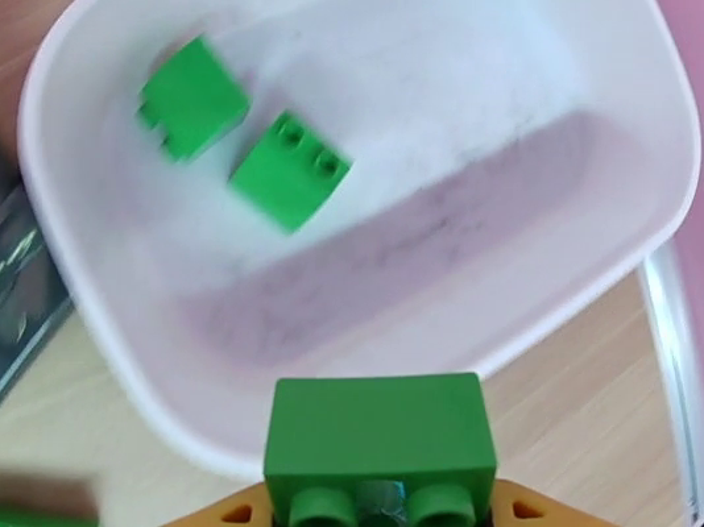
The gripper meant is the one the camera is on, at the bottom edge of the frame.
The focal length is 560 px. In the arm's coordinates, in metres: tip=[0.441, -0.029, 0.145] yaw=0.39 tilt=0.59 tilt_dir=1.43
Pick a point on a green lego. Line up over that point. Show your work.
Green lego: pixel (379, 453)
Where the gripper would land: (388, 512)
Gap right in the image ≈ -0.008 m
Gap up in the image ≈ 0.020 m
Image right, in the arm's axes = (cos(yaw), sin(yaw)) = (cos(0.39), sin(0.39)) = (0.925, 0.380)
Image up, in the arm's axes = (-sin(yaw), cos(yaw)) = (-0.380, 0.925)
Move = gap right × image right + gap up × image up = -0.008 × (0.925, 0.380) + 0.020 × (-0.380, 0.925) = (-0.015, 0.015) m
Target = tip + move = (0.441, -0.029) + (-0.015, 0.015) = (0.426, -0.014) m
Distance to move = √((-0.015)² + 0.015²) = 0.021 m
Lined up before the move (within 0.02 m)? 0.021 ≥ 0.02, so no
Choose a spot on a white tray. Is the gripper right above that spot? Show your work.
White tray: pixel (451, 46)
Where the gripper would land: (388, 512)
Gap right in the image ≈ 0.078 m
Gap up in the image ≈ 0.137 m
Image right, in the arm's axes = (cos(yaw), sin(yaw)) = (cos(0.39), sin(0.39)) = (0.925, 0.380)
Image up, in the arm's axes = (-sin(yaw), cos(yaw)) = (-0.380, 0.925)
Move = gap right × image right + gap up × image up = 0.078 × (0.925, 0.380) + 0.137 × (-0.380, 0.925) = (0.020, 0.156) m
Target = tip + move = (0.441, -0.029) + (0.020, 0.156) = (0.461, 0.127) m
Distance to move = √(0.020² + 0.156²) = 0.157 m
Lined up (within 0.02 m)? 0.157 ≥ 0.02, so no
